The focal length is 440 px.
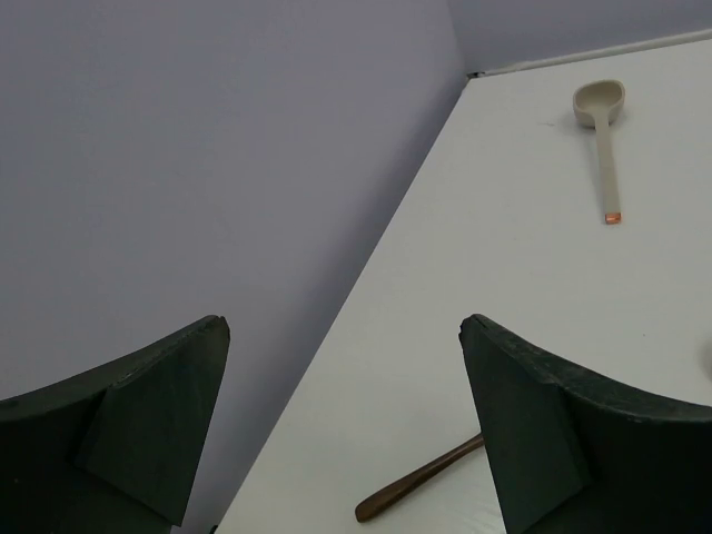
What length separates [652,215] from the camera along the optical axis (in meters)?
0.336

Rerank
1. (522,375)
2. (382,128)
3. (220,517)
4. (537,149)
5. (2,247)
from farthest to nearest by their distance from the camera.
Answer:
(382,128) → (537,149) → (220,517) → (2,247) → (522,375)

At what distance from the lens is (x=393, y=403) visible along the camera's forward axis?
0.317 m

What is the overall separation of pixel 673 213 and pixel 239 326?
348 millimetres

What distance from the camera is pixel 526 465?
94mm

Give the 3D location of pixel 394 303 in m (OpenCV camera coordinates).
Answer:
(0.031, 0.026, 0.381)

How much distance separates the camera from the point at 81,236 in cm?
24.6

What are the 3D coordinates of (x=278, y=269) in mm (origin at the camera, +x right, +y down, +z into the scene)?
(-69, -3, 376)

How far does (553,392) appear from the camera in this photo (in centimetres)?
8.1

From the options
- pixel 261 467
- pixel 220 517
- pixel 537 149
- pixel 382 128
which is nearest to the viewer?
pixel 261 467

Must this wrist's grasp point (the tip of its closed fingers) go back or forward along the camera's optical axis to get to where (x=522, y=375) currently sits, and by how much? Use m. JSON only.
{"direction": "back", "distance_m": 0.054}

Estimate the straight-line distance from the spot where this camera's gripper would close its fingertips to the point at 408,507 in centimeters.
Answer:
17.6

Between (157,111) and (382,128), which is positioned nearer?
(157,111)

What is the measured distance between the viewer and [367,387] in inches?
13.17

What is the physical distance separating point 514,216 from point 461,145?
0.147 meters

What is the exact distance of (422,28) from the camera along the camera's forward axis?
1.734ft

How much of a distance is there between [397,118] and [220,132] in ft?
0.824

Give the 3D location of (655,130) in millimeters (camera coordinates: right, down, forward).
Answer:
(272, -131, 395)

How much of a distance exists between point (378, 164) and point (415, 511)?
345 millimetres

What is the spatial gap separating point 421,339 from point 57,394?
0.936 ft

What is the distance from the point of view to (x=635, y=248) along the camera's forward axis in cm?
32.2

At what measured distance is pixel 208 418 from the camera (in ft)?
0.439

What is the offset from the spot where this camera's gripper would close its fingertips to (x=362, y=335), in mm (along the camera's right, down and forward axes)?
(8, 37, 222)

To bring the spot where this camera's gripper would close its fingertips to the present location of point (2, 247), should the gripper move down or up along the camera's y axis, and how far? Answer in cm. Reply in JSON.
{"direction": "up", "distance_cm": 2.9}

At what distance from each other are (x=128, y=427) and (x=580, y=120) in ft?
1.577

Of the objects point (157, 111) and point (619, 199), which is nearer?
point (157, 111)

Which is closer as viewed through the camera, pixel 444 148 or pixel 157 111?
pixel 157 111
